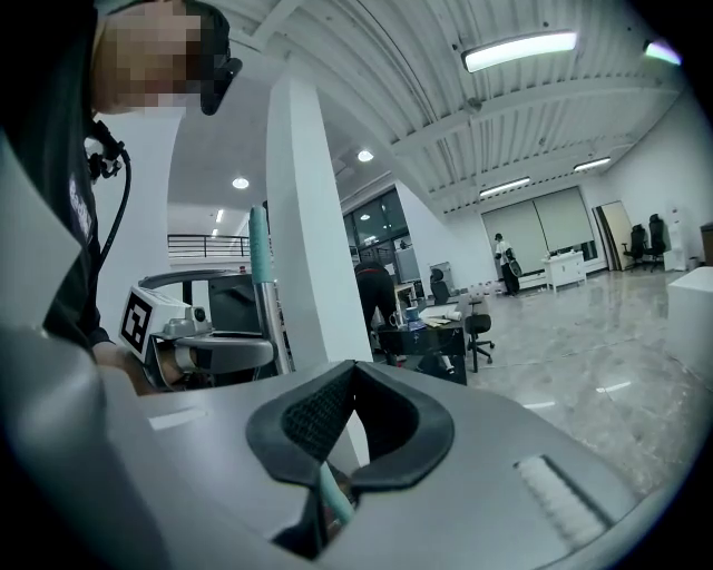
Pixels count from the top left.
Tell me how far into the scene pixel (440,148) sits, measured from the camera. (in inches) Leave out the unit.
80.5
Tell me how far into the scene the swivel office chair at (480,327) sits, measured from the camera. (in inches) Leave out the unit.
61.9
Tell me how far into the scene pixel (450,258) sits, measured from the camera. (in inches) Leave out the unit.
195.8
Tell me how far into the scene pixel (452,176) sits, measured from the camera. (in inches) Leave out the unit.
112.3
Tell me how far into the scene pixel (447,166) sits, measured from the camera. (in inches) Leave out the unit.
98.9
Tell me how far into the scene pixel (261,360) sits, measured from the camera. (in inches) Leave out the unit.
5.7
